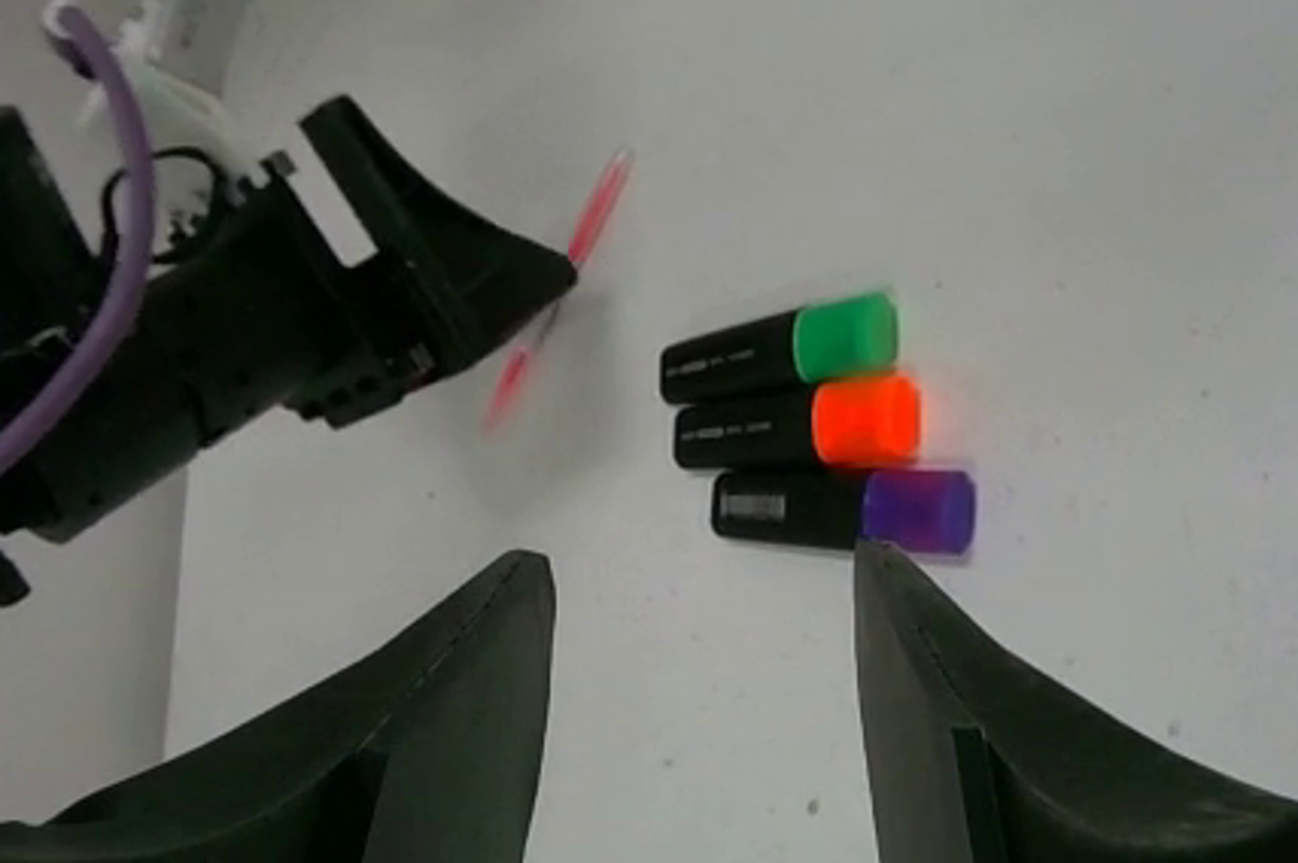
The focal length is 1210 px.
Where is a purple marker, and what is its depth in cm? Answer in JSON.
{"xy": [916, 512], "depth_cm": 36.5}
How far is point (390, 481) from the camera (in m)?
0.606
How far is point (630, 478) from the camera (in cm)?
48.1
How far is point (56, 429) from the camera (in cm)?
33.6
